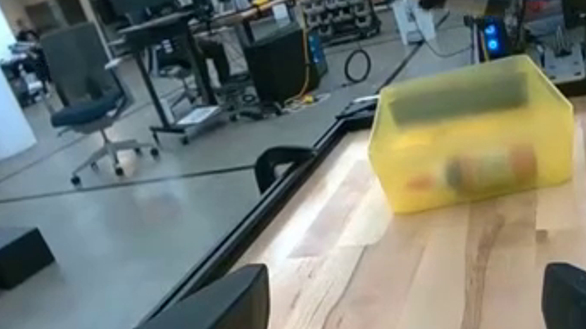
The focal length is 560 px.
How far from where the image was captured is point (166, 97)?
556.5 cm

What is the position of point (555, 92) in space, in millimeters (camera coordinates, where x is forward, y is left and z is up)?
(506, -250, 69)

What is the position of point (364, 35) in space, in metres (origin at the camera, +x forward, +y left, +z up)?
(5.747, -0.751, 1.327)

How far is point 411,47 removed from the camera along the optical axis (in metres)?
5.597

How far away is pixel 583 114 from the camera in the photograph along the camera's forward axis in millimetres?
607

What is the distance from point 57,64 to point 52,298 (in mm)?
2360

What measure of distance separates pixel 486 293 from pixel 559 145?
0.174 m

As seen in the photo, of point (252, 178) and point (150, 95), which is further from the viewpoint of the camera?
point (150, 95)

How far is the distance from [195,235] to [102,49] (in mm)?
2371

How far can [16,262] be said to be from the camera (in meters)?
3.108

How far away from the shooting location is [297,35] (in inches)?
194.22

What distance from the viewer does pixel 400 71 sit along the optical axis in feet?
16.183

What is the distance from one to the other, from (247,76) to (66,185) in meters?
1.753

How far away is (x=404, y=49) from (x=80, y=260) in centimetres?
378.3

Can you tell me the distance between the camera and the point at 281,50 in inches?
192.57

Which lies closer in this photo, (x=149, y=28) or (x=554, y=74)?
(x=554, y=74)

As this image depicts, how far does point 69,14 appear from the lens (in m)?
5.793

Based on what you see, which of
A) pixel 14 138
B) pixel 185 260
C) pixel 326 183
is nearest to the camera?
pixel 326 183

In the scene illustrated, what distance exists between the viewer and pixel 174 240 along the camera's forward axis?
300.0 cm

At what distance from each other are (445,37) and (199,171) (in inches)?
111.31

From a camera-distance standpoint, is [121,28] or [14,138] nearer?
[121,28]

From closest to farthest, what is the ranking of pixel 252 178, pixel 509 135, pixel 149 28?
1. pixel 509 135
2. pixel 252 178
3. pixel 149 28

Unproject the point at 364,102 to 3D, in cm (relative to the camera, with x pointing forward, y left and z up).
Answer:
(86.6, -11.3, 9.6)
